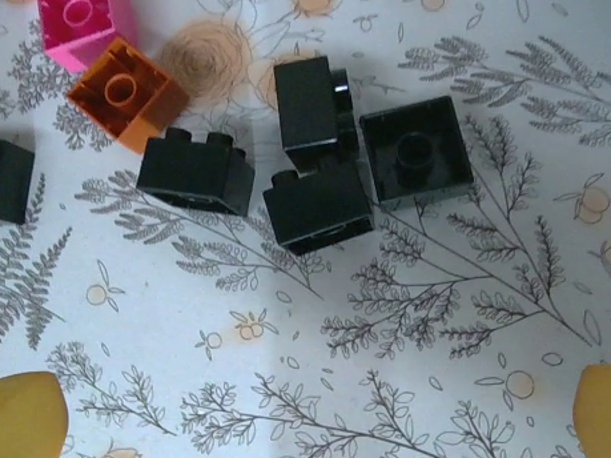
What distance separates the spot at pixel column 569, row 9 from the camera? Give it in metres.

0.193

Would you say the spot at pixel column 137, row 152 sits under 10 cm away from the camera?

nope

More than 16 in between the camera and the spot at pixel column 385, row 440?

nope

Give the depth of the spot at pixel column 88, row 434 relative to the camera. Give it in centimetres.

19.9

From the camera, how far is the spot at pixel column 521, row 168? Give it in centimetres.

18.7

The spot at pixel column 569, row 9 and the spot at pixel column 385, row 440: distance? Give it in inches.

6.8

